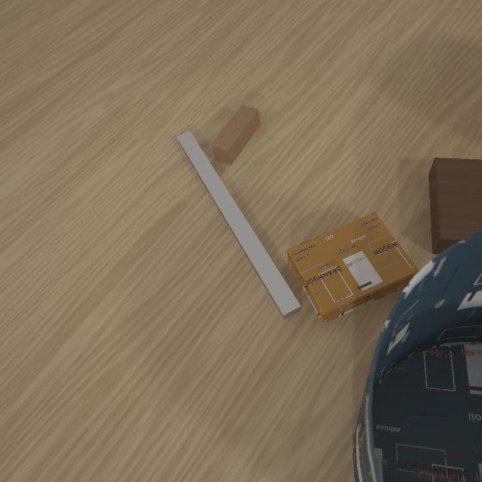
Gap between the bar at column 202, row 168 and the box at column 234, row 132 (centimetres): 0.6 cm
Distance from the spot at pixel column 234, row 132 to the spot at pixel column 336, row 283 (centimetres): 15.4 cm
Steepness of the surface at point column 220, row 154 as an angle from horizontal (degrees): 90°
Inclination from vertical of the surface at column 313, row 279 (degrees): 90°
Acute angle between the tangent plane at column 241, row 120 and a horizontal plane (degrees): 0°
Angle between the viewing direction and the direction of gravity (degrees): 33°
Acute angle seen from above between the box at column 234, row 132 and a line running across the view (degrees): 60°
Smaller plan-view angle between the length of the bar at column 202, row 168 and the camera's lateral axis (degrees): 64°
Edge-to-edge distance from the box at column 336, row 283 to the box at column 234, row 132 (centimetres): 10.2 cm
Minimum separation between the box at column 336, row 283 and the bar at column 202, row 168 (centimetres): 0.8 cm
